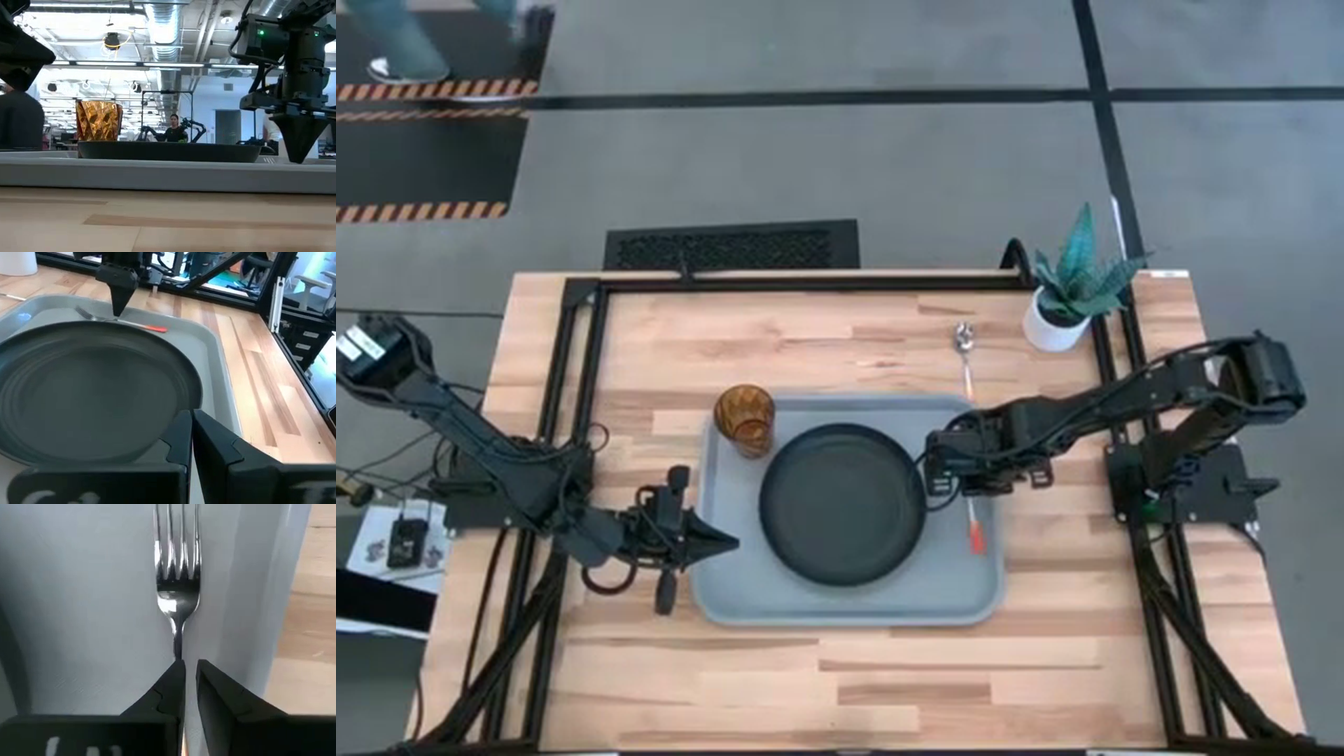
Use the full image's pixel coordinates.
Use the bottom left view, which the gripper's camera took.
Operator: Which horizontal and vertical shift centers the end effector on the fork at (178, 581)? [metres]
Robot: Left by 0.006 m and up by 0.041 m.
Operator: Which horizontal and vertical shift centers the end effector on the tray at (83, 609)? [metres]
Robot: Left by 0.053 m and up by 0.027 m.
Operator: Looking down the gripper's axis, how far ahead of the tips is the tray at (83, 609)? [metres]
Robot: Approximately 0.013 m.
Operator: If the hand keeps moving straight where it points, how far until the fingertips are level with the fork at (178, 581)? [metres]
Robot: Approximately 0.009 m.
